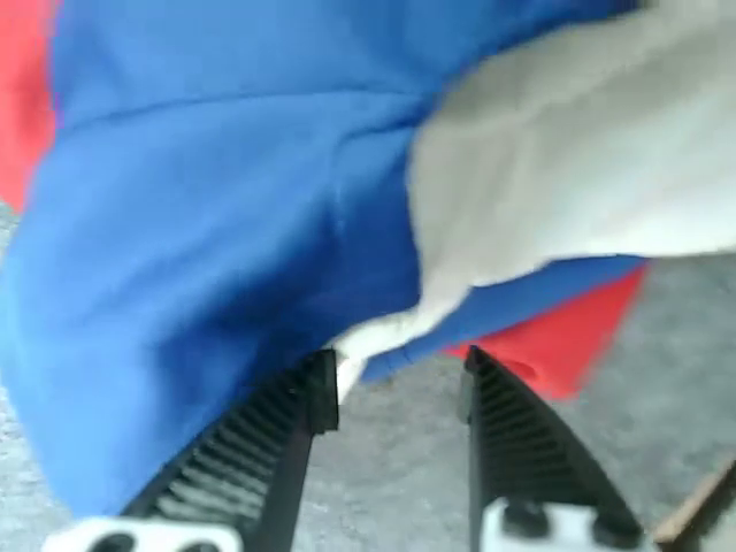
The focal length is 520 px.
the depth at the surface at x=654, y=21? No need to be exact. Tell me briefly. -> The camera is separated from the surface at x=654, y=21 by 11 cm.
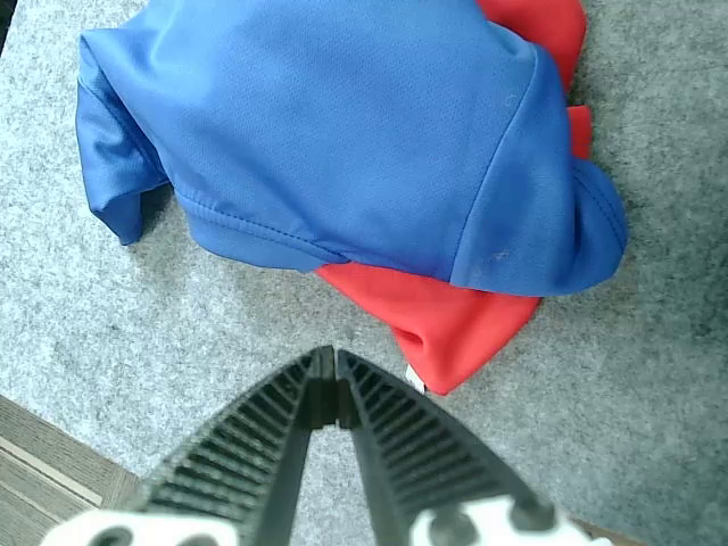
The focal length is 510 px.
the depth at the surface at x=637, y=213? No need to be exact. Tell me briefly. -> The camera is separated from the surface at x=637, y=213 by 25 cm.
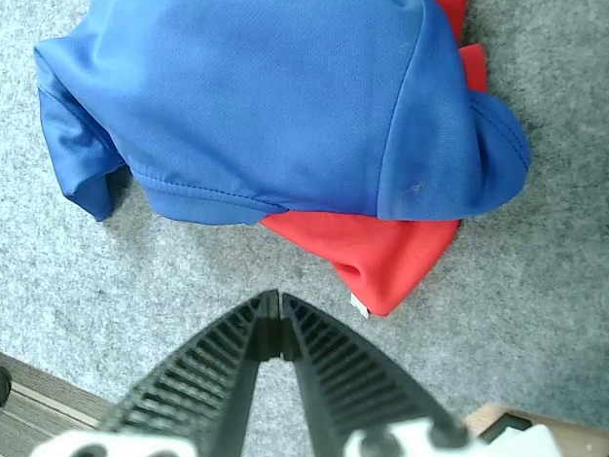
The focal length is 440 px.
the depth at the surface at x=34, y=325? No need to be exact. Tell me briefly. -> The camera is separated from the surface at x=34, y=325 by 35 cm.
